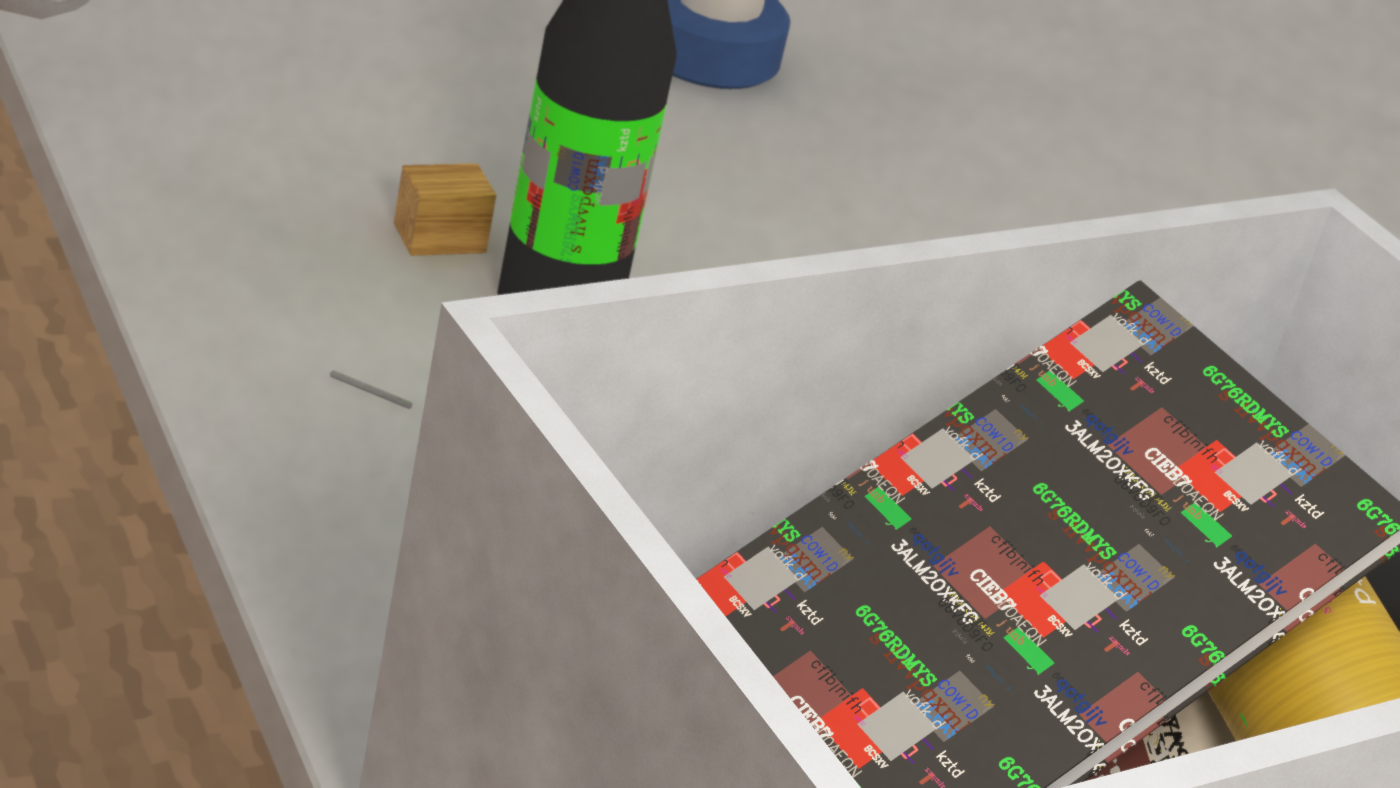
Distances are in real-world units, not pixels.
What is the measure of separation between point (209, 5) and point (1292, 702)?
0.83 metres

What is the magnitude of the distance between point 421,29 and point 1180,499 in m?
0.76

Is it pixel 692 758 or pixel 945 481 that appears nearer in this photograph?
pixel 692 758

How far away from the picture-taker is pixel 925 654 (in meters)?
0.79

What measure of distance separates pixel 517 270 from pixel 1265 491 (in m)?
0.51

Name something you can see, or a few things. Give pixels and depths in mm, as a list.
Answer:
- block (444, 209): 1259 mm

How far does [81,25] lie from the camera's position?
4.570 ft

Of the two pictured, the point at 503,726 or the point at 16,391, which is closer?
the point at 503,726

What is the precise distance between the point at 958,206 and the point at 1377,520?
2.126ft

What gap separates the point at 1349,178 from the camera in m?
1.54

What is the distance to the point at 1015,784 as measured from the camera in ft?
2.47

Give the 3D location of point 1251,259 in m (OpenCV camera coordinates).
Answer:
(0.208, -0.051, 1.001)

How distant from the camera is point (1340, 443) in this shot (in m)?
1.02

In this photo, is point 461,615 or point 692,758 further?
point 461,615

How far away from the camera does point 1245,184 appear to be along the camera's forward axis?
150.8 cm

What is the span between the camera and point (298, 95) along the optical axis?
54.20 inches

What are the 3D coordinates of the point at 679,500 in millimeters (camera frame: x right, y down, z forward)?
(-7, 37, 920)

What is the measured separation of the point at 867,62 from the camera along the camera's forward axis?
1542 mm
